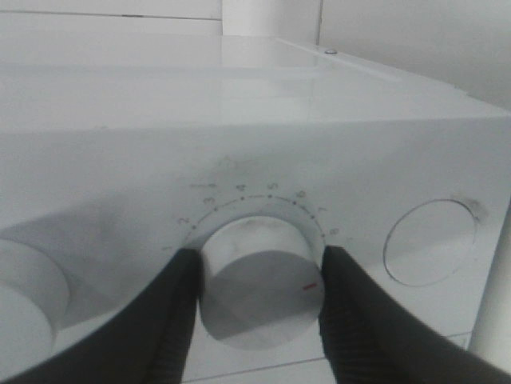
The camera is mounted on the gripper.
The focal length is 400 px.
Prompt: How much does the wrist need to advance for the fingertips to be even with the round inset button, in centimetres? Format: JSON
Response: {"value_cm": 2.3}

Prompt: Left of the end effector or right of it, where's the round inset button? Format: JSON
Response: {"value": "right"}

